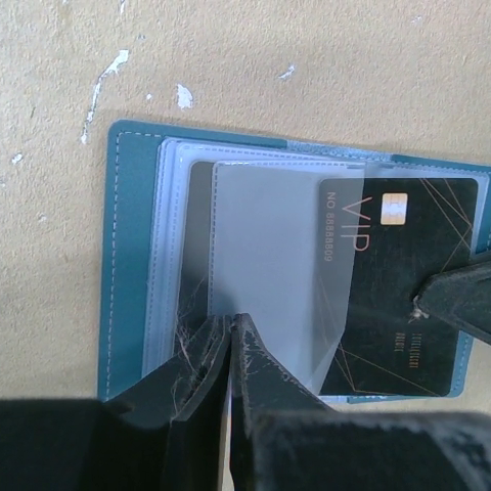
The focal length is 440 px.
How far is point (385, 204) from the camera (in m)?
0.165
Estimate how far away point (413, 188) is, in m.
0.167
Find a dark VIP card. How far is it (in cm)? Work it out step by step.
Position in the image: (395, 229)
Edge pixels: (392, 394), (398, 179)
Size in pixels = √((398 - 392)² + (394 - 179)²) = 215 px
Physical size ≈ 9.0 cm
Depth = focal length × physical size / size in pixels = 440 × 9.0 / 215 = 18.4 cm
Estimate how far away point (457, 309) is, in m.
0.156
